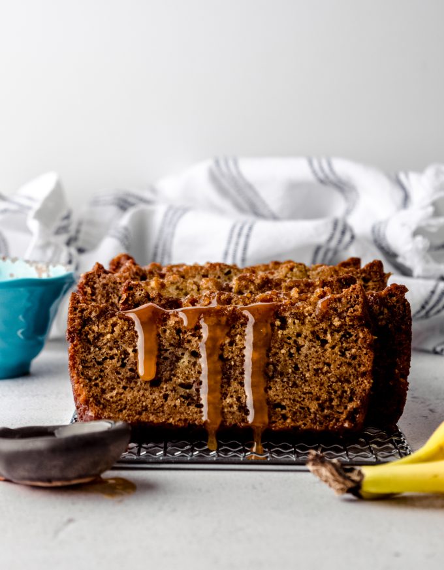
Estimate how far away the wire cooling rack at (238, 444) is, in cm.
50.6
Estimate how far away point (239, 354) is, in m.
0.509
